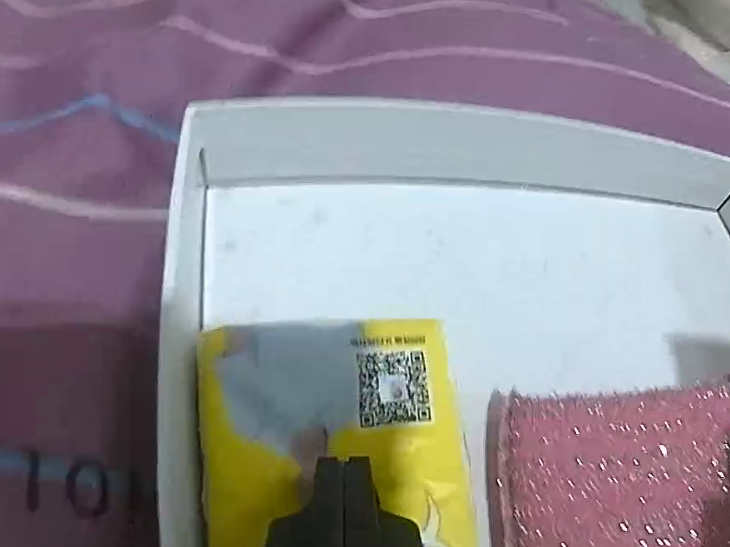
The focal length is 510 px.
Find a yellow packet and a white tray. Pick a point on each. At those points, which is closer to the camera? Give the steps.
Yellow packet: pixel (288, 394), depth ≈ 12.3 cm
White tray: pixel (574, 255), depth ≈ 17.9 cm
Depths: 12.3 < 17.9
Closer to the camera: yellow packet
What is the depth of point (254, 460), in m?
0.115
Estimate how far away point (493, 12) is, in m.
0.213
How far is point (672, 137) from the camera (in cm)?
20.8
